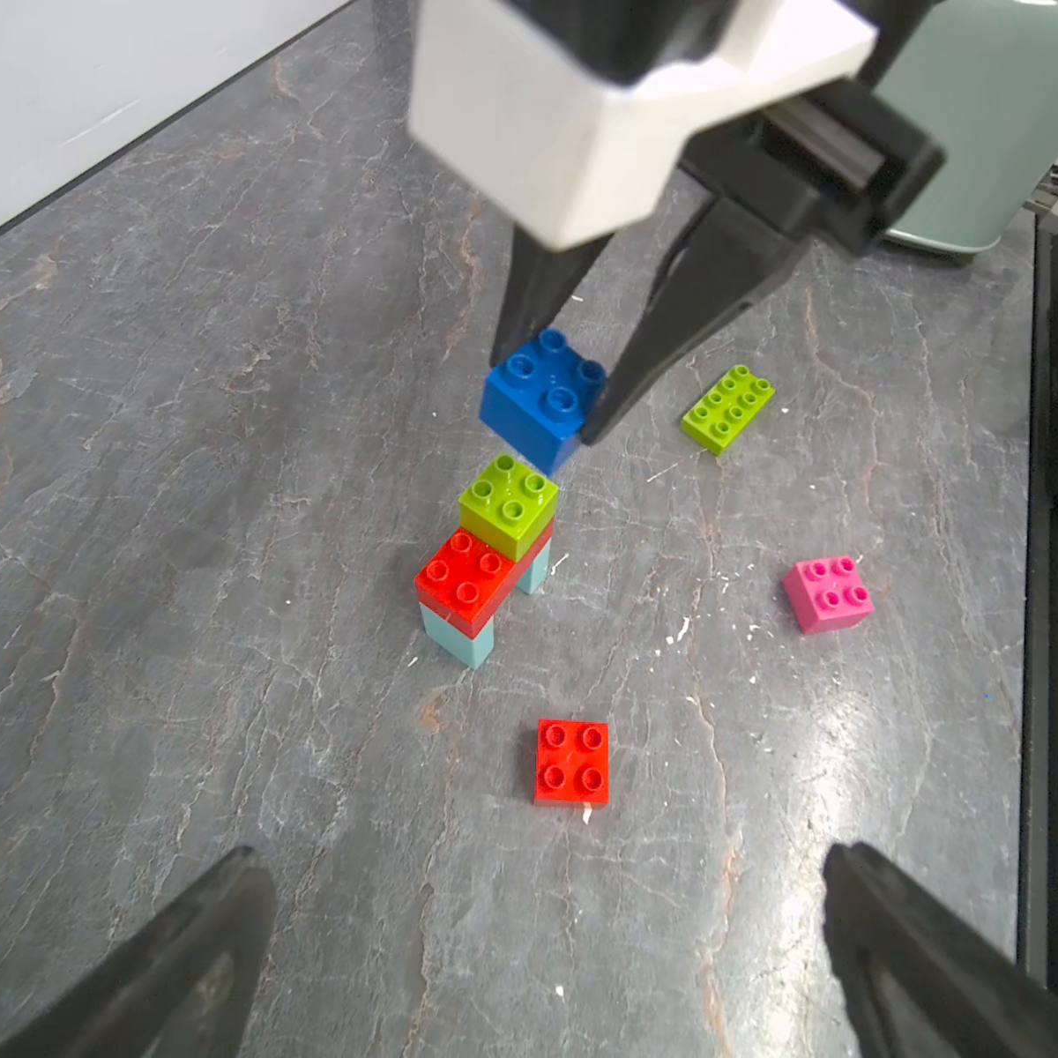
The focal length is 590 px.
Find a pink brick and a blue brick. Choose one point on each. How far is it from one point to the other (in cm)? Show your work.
Pink brick: pixel (825, 585), depth ≈ 31.0 cm
Blue brick: pixel (543, 387), depth ≈ 18.5 cm
Offset across the image ≈ 16.2 cm
Depth offset = 31.0 - 18.5 = 12.5 cm
Distance = √(offset across the image² + depth offset²) = √(16.2² + 12.5²) = 20.5 cm
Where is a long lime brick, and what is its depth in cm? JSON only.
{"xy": [742, 394], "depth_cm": 38.6}
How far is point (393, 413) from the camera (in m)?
0.369
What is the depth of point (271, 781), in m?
0.263
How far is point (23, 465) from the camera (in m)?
0.329
